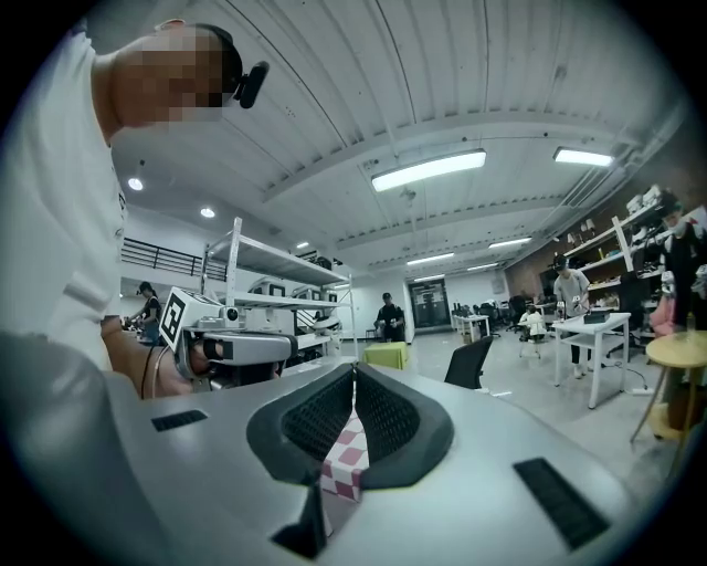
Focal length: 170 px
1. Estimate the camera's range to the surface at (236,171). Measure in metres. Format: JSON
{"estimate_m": 1.52}
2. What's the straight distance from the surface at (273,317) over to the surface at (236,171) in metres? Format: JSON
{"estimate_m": 4.29}
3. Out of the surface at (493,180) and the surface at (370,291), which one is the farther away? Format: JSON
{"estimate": "surface at (370,291)"}
